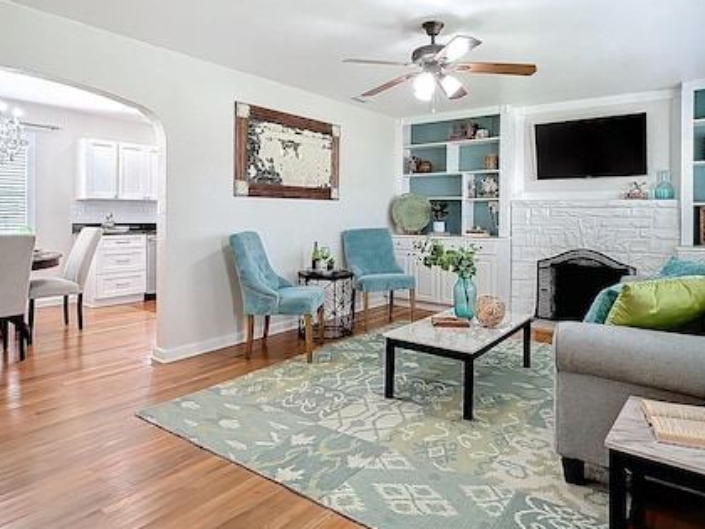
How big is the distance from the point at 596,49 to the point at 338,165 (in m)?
2.92

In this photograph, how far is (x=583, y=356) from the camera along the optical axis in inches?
83.1

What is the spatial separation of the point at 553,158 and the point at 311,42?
3.30 m

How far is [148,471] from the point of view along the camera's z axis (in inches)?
94.8

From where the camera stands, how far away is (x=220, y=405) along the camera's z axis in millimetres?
3186

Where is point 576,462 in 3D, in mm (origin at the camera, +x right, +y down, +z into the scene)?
(1003, 879, 2230)

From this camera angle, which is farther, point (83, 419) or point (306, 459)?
point (83, 419)

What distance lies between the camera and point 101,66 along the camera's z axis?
11.4 feet

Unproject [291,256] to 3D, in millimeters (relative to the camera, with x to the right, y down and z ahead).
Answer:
(-640, -98, 5235)

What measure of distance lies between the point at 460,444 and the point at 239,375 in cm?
183

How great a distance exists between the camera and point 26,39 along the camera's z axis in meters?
3.07

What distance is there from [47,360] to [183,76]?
2570mm

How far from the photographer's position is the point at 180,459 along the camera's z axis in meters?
2.52

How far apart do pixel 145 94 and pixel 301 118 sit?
1.76 metres

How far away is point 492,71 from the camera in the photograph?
3.21 metres

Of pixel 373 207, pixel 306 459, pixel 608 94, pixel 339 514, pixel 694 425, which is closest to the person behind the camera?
pixel 694 425

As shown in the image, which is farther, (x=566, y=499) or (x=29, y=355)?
(x=29, y=355)

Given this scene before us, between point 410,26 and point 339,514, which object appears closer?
point 339,514

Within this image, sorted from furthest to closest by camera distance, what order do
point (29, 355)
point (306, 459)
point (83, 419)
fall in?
point (29, 355)
point (83, 419)
point (306, 459)

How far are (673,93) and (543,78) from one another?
59.4 inches

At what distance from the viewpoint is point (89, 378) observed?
371 centimetres

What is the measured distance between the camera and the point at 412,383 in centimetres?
354

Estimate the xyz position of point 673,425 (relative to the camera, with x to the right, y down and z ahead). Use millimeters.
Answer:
(1034, 514, 1590)
